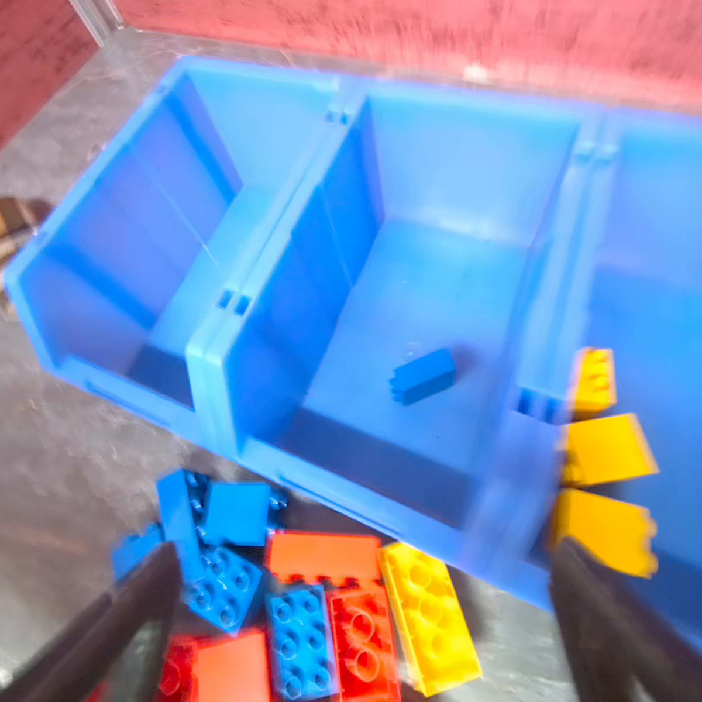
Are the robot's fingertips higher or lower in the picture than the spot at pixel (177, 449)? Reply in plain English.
In the picture, the robot's fingertips appear lower than the spot at pixel (177, 449).
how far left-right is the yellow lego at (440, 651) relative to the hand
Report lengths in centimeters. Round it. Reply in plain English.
The arm's lateral step to align the jaws with the yellow lego at (440, 651) is 4 centimeters to the right.
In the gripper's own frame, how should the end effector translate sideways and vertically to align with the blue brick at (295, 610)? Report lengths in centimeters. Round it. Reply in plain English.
In the end effector's frame, pointing the fingers straight at the blue brick at (295, 610) calls for a shift of 4 centimeters to the left and 14 centimeters down.
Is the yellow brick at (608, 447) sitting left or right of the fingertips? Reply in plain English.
Aligning the TCP with the yellow brick at (608, 447) requires a shift to the right.
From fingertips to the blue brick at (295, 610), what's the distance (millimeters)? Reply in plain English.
Straight-line range from the fingertips to the blue brick at (295, 610): 164 millimeters.
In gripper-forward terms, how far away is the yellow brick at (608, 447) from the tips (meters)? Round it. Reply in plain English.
Looking down the gripper's axis, the fingertips are behind the yellow brick at (608, 447) by 0.11 meters.
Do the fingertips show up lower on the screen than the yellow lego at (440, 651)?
No.
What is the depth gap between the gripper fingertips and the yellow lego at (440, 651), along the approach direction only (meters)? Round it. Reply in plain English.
In the gripper's forward direction, the gap from the tips to the yellow lego at (440, 651) measures 0.06 meters.
